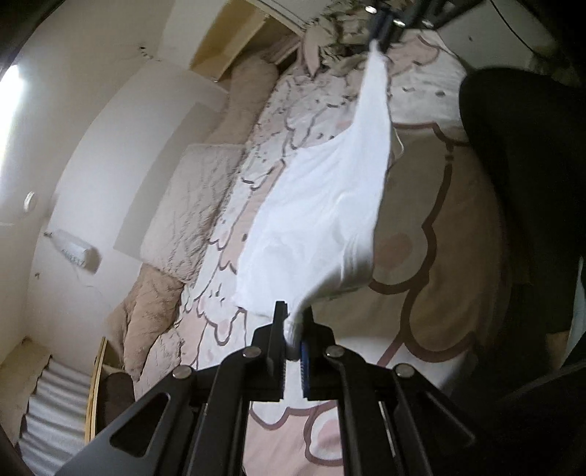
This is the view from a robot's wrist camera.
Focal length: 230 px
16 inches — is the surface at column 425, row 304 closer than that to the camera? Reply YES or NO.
YES.

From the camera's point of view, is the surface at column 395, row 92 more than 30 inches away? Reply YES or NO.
NO.

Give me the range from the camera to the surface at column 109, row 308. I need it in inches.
Around 40.1 inches.

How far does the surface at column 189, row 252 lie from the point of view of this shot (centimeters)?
Around 85.3 centimeters.

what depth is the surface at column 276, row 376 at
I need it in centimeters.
Around 7.0 centimeters.

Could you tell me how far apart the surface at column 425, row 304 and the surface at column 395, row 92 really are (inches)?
Around 16.4 inches.

